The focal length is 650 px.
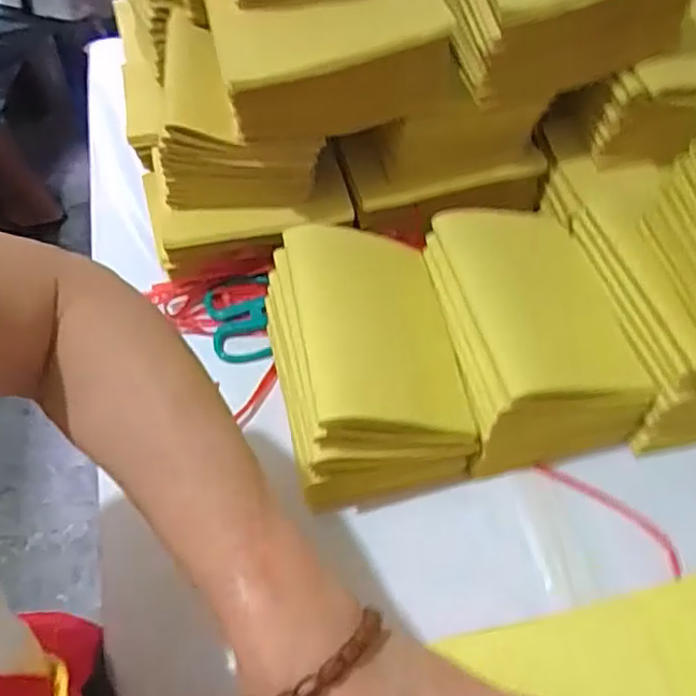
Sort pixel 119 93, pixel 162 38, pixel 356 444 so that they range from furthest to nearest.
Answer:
1. pixel 119 93
2. pixel 162 38
3. pixel 356 444

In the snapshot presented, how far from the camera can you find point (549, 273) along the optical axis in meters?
0.492

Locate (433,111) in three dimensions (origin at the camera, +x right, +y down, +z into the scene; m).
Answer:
(0.066, -0.184, 0.506)

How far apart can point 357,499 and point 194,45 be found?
1.389 ft

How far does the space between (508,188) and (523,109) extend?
6.6 cm

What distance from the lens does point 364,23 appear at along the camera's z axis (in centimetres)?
44.4

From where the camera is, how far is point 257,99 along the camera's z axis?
45.9cm

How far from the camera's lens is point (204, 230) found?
0.537 meters

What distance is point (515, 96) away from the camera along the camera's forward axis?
0.512 m

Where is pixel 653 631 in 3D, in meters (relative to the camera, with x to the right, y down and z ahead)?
(0.124, 0.115, 0.264)

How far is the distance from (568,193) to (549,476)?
248 millimetres

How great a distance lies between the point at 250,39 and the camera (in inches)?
17.77

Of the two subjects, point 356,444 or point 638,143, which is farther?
point 638,143

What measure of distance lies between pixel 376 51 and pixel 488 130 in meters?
0.135

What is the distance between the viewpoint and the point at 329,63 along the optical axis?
439mm

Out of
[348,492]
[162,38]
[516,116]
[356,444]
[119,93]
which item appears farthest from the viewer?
[119,93]

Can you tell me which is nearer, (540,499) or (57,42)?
(540,499)

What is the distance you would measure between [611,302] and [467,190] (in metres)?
0.153

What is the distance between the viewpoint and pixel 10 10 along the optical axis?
141.0cm

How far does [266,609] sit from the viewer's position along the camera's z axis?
0.242 m

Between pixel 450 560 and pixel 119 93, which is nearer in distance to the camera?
pixel 450 560

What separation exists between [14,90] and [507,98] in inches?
60.96

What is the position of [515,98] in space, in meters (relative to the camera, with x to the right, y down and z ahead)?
(0.131, -0.196, 0.513)
